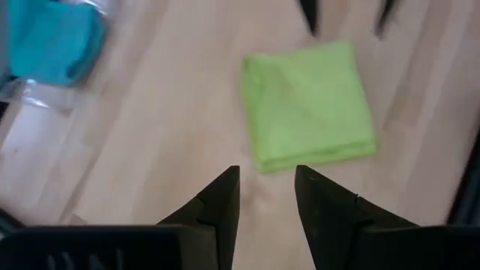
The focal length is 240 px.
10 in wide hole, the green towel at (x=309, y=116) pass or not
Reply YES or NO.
YES
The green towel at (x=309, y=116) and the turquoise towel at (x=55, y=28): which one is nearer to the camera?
Should be the green towel.
